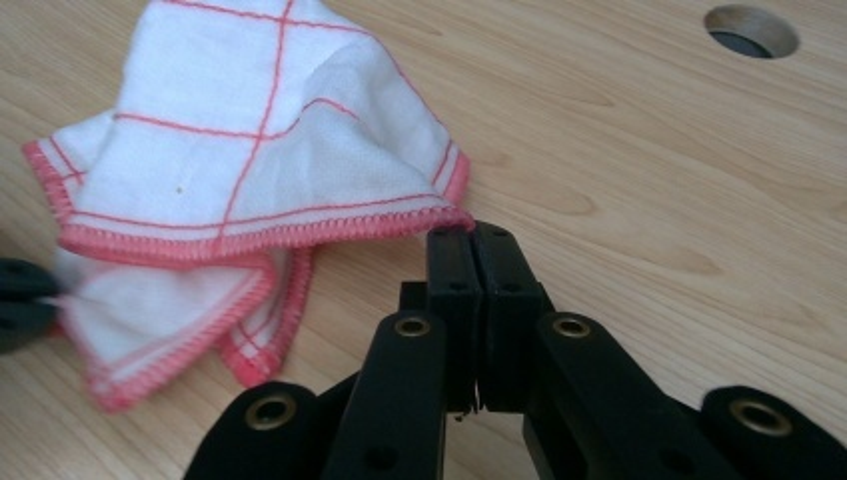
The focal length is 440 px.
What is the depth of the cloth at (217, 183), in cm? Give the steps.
Physical size ≈ 13.2 cm
Edge pixels: (60, 301), (388, 56)
Apparent size = √((388 - 60)² + (301 - 56)²) = 409 px
Distance from the camera = focal length · physical size / apparent size = 440 · 13.2 / 409 = 14.2 cm
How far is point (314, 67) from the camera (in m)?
0.155
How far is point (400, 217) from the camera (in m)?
0.105
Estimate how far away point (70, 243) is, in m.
0.130
